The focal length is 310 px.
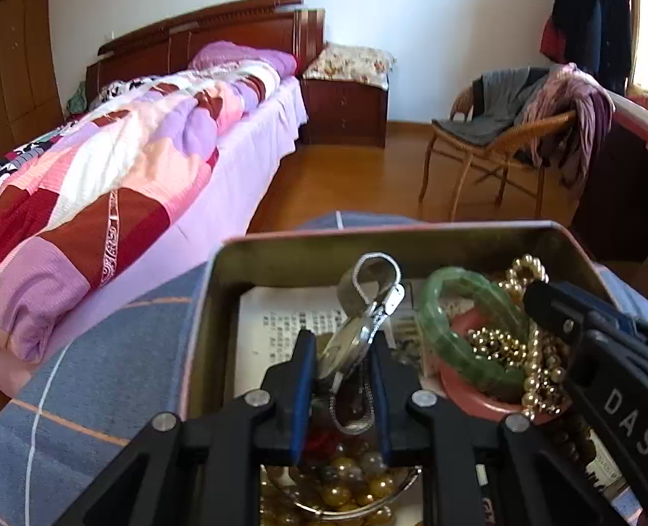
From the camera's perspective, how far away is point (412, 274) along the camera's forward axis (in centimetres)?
17.5

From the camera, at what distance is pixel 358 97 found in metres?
1.647

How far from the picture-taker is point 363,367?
0.107 m

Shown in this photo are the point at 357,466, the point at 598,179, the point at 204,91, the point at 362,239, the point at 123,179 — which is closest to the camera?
the point at 357,466

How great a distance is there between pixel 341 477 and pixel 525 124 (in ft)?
3.130

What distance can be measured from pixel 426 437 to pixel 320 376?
0.148 feet

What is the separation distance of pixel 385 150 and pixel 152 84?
4.661 ft

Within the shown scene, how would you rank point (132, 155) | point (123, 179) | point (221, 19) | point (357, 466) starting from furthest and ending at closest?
1. point (221, 19)
2. point (132, 155)
3. point (123, 179)
4. point (357, 466)

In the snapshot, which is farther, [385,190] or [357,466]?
[385,190]

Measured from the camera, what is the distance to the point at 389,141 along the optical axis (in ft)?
6.358

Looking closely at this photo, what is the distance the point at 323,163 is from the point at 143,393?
168.2cm

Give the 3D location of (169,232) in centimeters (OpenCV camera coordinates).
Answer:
(-30.4, -5.9, 55.4)

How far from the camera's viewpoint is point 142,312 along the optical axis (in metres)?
0.166

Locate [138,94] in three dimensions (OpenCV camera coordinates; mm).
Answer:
(-826, -736, 1030)

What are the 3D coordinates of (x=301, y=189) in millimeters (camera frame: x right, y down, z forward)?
(-113, -359, 1485)

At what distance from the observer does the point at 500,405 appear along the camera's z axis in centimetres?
10.4

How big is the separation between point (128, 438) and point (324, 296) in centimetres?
13.4

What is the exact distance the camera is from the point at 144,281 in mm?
473

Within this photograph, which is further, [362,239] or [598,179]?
[598,179]

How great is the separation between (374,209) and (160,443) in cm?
135.3

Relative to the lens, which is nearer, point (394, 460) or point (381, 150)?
point (394, 460)

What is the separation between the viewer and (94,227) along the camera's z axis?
36.7 centimetres

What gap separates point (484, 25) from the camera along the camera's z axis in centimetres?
145.5
